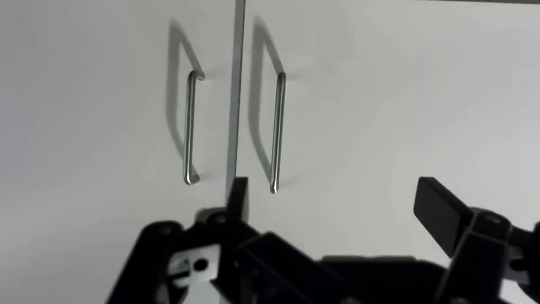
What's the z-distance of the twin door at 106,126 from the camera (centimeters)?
30.3 centimeters
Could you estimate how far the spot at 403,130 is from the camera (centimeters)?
27.5 centimeters
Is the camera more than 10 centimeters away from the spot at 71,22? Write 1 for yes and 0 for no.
1
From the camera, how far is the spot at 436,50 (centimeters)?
26.9 centimeters
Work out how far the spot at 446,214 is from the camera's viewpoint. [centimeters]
13.2 centimeters
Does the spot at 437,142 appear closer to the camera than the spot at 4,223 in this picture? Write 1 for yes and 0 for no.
1
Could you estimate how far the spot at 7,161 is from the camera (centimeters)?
32.0 centimeters
